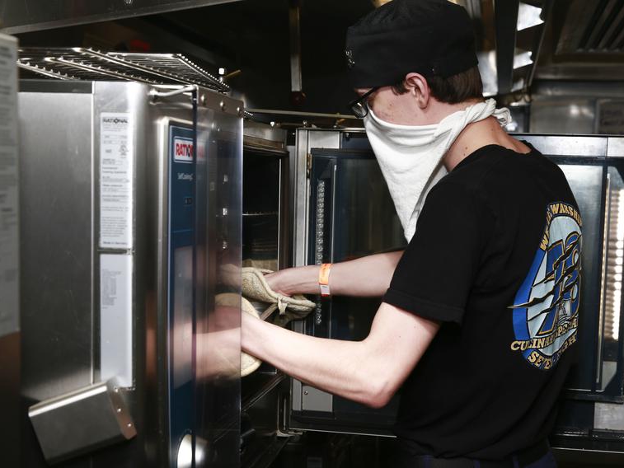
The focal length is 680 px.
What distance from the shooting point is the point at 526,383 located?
4.24 feet

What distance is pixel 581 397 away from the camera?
1.72 m

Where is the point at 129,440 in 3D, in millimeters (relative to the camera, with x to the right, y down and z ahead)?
(-259, 293, 975)

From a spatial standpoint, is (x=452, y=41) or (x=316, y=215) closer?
(x=452, y=41)

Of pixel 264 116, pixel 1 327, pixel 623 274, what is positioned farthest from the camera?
pixel 264 116

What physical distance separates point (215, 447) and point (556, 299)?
70 cm

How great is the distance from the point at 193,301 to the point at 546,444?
2.85 ft

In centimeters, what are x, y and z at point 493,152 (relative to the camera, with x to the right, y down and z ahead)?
(34, -15, 128)

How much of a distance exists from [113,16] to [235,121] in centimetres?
37

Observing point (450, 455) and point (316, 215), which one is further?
point (316, 215)

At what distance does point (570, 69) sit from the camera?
3.55m

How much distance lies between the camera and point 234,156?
1.16 m

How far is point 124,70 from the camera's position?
3.95 feet

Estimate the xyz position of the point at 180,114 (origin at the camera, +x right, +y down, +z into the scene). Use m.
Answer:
(-0.19, -0.17, 1.00)

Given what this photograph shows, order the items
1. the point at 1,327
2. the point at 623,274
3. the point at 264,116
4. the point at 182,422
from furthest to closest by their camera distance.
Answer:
the point at 264,116 → the point at 623,274 → the point at 182,422 → the point at 1,327

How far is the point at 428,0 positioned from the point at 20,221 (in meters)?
0.87

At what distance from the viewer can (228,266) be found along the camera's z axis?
1156 millimetres

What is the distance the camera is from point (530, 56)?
2.52 metres

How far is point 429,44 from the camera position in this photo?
1313 mm

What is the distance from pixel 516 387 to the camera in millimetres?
1286

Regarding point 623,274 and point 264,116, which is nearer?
point 623,274

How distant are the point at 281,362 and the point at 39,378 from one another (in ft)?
1.42

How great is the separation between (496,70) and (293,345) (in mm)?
1960
